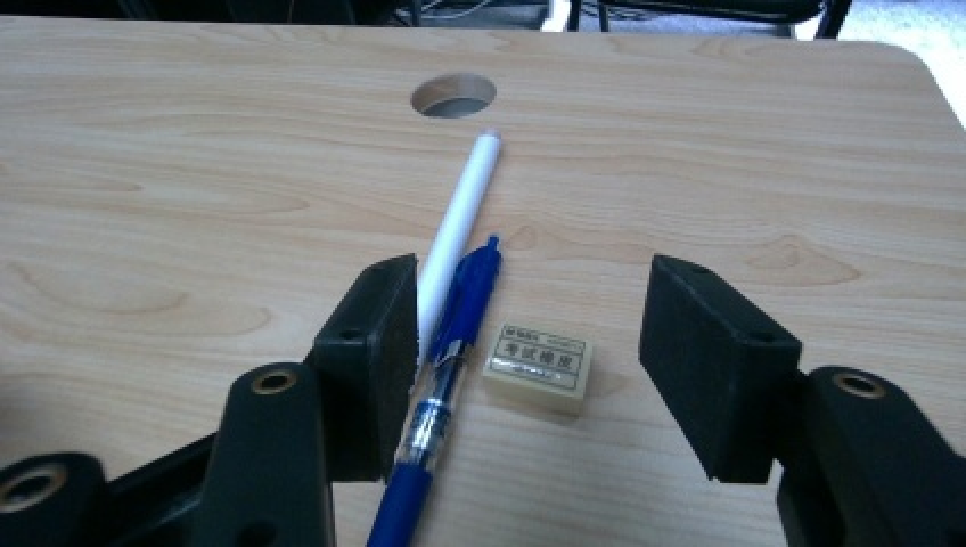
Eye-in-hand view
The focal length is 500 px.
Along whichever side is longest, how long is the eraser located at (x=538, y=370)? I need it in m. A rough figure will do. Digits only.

0.03

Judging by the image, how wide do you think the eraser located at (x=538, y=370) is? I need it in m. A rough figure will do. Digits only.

0.02

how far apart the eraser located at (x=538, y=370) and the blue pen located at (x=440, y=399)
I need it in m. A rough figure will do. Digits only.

0.03

